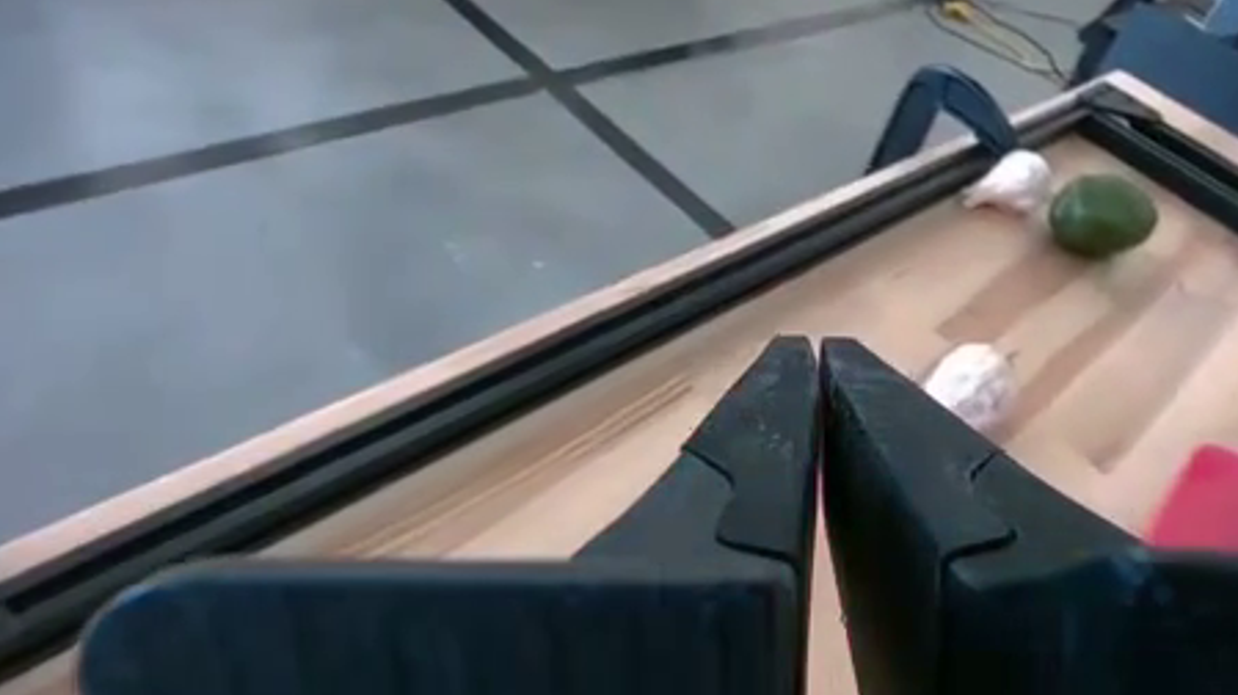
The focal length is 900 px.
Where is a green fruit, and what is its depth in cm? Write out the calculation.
Position in the image: (1101, 208)
Opposite edges: (1049, 216), (1156, 216)
Apparent span = 1156 − 1049 = 107 px
True span ≈ 6.9 cm
Distance = focal length × true span / apparent span = 900 × 6.9 / 107 = 58.0 cm
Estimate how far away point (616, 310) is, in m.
0.41
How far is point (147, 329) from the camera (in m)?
1.37
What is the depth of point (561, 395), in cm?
38.8
